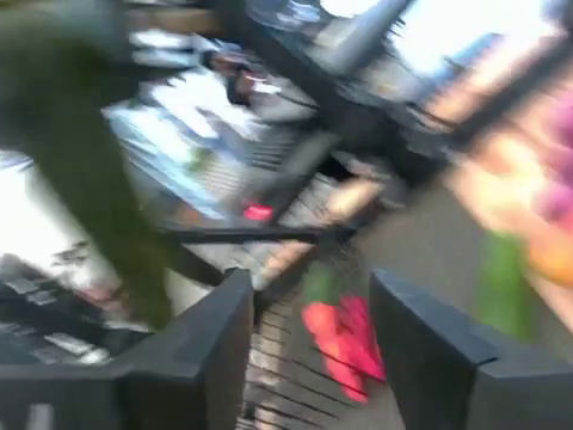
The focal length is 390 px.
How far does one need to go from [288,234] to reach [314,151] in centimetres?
31.3

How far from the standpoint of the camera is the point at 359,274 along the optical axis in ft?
1.844

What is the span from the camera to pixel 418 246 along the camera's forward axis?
0.506 m

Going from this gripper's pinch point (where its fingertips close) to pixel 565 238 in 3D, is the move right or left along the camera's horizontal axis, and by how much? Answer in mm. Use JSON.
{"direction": "right", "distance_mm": 210}

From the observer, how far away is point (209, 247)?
65.4 centimetres

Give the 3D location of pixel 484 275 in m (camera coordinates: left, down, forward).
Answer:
(-0.187, 0.057, 0.368)

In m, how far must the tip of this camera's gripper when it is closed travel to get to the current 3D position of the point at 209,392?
0.052

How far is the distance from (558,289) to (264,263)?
524mm

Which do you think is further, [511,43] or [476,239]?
[511,43]

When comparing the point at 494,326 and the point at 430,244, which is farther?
the point at 430,244

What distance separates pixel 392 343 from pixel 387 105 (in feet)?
1.659

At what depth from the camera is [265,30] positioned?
45.6cm

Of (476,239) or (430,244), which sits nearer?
(476,239)

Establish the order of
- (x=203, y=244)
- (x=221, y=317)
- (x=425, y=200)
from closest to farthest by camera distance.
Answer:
(x=221, y=317), (x=425, y=200), (x=203, y=244)

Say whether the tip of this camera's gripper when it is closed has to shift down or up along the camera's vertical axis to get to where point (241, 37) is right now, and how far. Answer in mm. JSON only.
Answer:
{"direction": "up", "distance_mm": 230}

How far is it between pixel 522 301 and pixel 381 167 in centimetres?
29.7

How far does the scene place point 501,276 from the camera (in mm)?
349

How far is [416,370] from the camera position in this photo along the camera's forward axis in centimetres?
7.9

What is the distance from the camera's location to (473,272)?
1.358 feet

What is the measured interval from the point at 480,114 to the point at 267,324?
0.472 meters

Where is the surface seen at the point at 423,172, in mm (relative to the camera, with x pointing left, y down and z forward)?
(-201, -62, 573)

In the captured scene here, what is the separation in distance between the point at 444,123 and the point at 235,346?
61.4 centimetres

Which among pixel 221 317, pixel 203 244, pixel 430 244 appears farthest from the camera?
pixel 203 244

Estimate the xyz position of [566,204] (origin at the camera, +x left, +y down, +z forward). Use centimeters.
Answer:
(-23.8, -0.9, 33.1)

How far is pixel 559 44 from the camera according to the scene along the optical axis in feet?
1.709

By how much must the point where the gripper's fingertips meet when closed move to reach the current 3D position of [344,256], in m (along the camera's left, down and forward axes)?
(-0.085, 0.047, 0.517)

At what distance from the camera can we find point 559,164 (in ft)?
1.189
